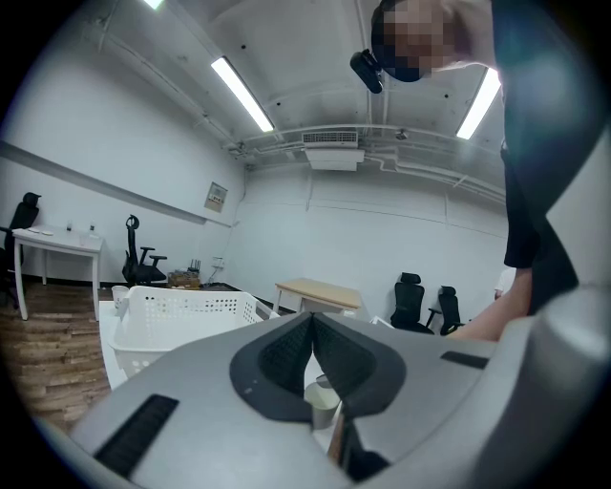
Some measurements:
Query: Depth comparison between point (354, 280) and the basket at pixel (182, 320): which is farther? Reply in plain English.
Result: Of point (354, 280) and the basket at pixel (182, 320), the camera is farther from point (354, 280).
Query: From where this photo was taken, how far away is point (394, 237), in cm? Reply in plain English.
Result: Seen from the camera, point (394, 237) lies at a depth of 219.1 centimeters.
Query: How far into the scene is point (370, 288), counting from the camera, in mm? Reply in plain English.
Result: From where the picture was taken, point (370, 288) is about 2190 millimeters away.
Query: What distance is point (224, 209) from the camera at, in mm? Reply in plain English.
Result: Relative to the camera, point (224, 209) sits at a depth of 2933 millimeters.
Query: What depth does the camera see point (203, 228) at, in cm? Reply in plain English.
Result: The camera is separated from point (203, 228) by 257.1 centimeters.
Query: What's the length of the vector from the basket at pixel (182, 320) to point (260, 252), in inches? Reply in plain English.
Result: The Euclidean distance from the basket at pixel (182, 320) to point (260, 252) measures 104.9 inches.
